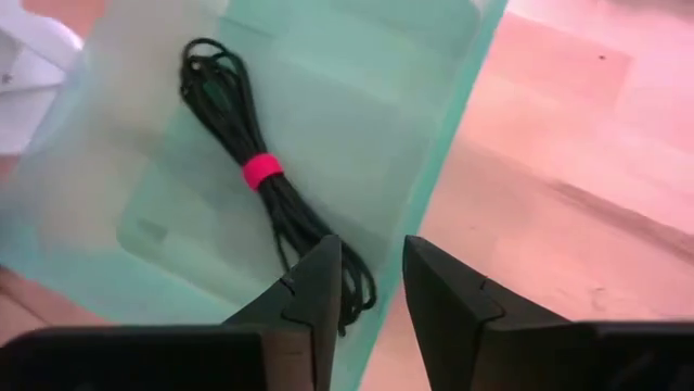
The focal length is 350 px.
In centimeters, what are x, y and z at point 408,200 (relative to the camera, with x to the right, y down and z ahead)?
(3.6, 0.2, 20.5)

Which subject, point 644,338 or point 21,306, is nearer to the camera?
point 644,338

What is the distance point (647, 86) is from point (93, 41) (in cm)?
36.3

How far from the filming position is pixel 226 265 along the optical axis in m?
0.211

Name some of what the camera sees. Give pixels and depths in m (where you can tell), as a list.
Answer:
- pale green bin (359, 120): 0.217 m
- red band (257, 173)

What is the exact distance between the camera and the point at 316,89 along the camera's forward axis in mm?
224

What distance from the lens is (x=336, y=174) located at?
0.213 m

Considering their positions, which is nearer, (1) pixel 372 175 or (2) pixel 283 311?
(2) pixel 283 311

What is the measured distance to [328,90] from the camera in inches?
8.78

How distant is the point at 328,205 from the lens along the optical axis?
210mm

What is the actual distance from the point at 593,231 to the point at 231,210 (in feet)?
0.681

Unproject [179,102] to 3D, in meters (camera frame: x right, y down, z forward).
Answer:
(-0.111, -0.062, 0.235)

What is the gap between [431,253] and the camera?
89 millimetres

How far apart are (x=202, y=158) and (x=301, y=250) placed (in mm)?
93

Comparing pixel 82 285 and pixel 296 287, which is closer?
pixel 296 287

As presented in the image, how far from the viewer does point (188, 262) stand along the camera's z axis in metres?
0.215

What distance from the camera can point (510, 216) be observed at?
0.647 feet

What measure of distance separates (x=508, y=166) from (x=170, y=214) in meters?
0.206
